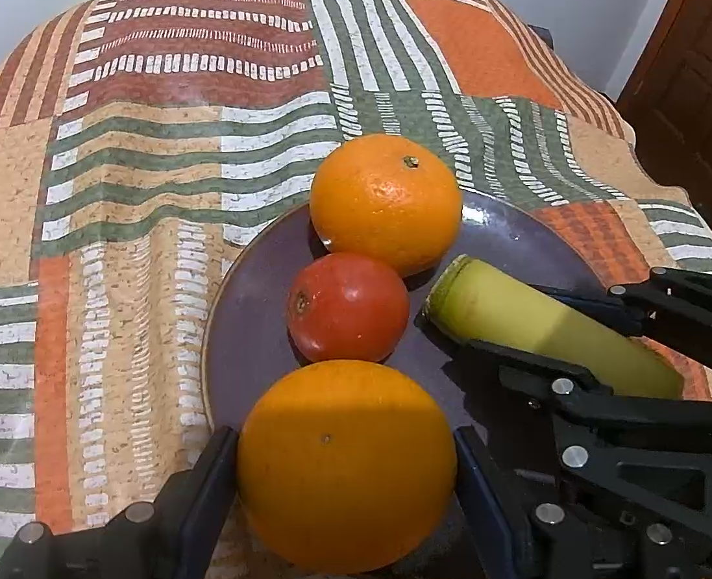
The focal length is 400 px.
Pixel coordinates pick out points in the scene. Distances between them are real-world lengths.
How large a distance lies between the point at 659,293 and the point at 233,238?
19.8 cm

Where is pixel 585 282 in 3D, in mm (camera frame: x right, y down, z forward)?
(117, -6, 180)

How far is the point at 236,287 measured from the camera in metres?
0.164

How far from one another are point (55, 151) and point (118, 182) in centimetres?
6.1

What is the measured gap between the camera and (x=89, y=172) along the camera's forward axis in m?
0.184

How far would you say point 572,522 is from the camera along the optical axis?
0.208 ft

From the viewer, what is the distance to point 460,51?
0.306 m

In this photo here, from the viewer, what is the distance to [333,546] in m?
0.081

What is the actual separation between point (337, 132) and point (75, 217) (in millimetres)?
161

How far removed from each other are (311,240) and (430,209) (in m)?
0.056

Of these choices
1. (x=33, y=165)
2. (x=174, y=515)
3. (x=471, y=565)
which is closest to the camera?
(x=174, y=515)

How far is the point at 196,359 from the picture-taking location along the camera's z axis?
143 mm

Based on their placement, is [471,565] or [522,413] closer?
[471,565]

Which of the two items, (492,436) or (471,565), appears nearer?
(471,565)

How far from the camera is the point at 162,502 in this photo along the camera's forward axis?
0.071 metres

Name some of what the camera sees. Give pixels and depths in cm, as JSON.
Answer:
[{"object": "orange", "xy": [347, 464], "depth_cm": 8.5}, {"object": "tomato", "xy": [347, 305], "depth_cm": 13.5}]

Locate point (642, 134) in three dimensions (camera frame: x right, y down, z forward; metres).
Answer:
(1.417, -0.819, 1.503)

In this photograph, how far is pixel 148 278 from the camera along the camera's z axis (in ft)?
0.561
